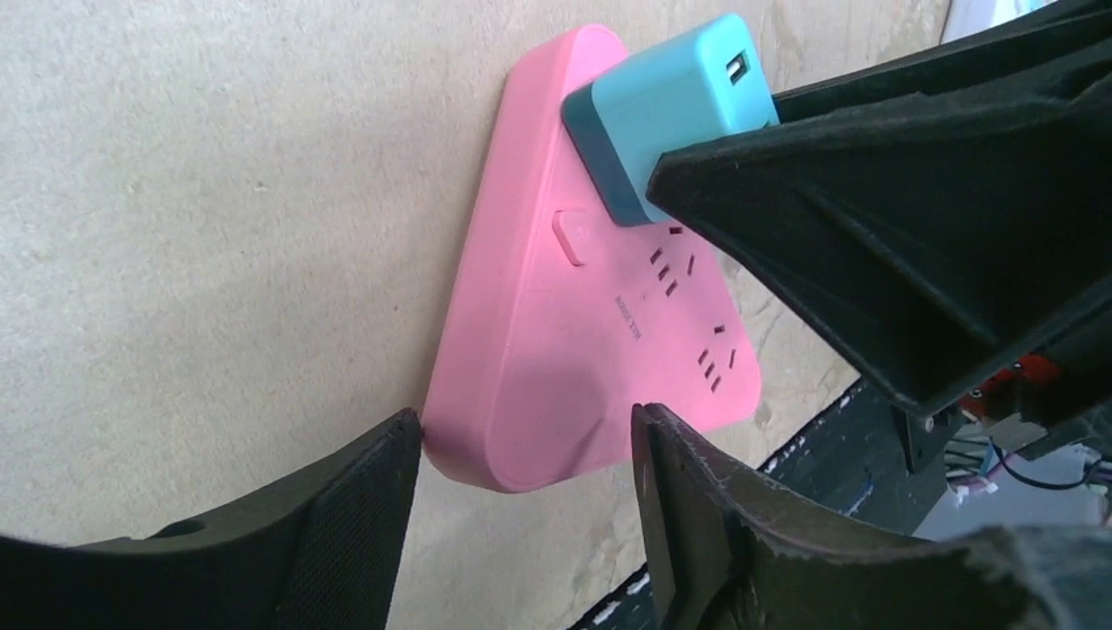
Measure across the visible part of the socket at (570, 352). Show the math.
Physical size: about 9.9 cm
Opposite edges: (490, 149), (614, 463)
Apparent size = sqrt((614 - 490)^2 + (463 - 149)^2) = 338 px
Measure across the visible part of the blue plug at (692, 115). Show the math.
Physical size: about 4.8 cm
Opposite edges: (587, 168), (764, 80)
Apparent size = sqrt((764 - 587)^2 + (168 - 80)^2) = 198 px
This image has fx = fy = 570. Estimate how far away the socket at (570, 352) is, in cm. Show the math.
Distance = focal length * physical size / apparent size = 570 * 9.9 / 338 = 16.7 cm
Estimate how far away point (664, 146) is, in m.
0.136
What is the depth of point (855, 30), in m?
0.292
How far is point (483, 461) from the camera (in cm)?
13.6
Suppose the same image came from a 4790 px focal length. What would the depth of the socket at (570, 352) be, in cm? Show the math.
Distance = focal length * physical size / apparent size = 4790 * 9.9 / 338 = 140.3 cm
